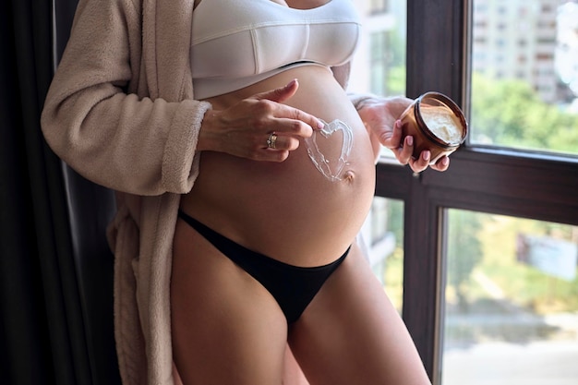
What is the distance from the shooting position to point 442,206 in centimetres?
163

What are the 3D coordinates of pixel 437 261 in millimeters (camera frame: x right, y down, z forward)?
(352, 164, 1680)

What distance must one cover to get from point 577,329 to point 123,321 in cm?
100

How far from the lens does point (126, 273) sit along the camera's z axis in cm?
137

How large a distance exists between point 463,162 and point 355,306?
48 centimetres

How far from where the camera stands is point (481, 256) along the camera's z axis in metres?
1.70

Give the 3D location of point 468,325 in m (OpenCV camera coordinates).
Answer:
(0.45, 0.33, 1.76)

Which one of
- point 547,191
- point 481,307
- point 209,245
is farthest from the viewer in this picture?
point 481,307

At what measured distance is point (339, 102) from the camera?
4.14 ft

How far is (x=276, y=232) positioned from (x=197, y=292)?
17cm

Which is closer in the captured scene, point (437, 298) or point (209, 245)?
point (209, 245)

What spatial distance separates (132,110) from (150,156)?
87 millimetres

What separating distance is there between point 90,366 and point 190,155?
2.17ft

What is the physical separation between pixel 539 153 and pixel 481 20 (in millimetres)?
321

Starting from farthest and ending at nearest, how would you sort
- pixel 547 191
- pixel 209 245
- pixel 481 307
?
1. pixel 481 307
2. pixel 547 191
3. pixel 209 245

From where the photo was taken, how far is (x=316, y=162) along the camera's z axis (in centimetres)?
119

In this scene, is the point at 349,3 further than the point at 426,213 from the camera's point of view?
No

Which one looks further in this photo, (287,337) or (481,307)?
(481,307)

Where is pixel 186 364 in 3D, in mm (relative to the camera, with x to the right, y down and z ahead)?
(-183, 305, 1257)

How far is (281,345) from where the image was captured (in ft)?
4.09

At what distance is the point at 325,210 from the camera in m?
1.19

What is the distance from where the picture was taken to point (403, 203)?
177 centimetres

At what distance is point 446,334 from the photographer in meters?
1.76
